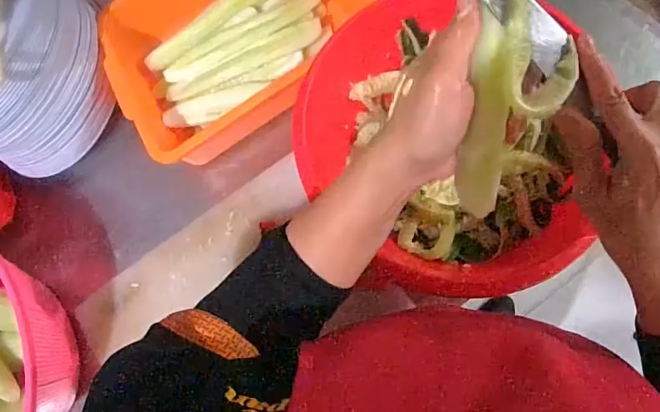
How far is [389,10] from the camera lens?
47.4cm

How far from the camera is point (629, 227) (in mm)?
267

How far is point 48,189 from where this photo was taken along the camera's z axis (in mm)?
625

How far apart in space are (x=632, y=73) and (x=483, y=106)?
428 mm

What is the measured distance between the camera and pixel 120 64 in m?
0.55

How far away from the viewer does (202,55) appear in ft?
1.89

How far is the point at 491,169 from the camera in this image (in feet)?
0.98

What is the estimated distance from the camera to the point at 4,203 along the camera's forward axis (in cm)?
60.1

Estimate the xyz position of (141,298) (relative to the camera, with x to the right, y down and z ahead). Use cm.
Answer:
(-22.3, 11.1, 56.9)

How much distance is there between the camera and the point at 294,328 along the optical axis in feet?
1.16

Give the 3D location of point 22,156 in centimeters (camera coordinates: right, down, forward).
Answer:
(-36.4, -4.4, 52.2)

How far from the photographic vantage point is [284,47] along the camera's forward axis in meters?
0.57

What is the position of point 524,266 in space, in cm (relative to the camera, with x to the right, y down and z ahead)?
(18.5, 6.2, 47.0)
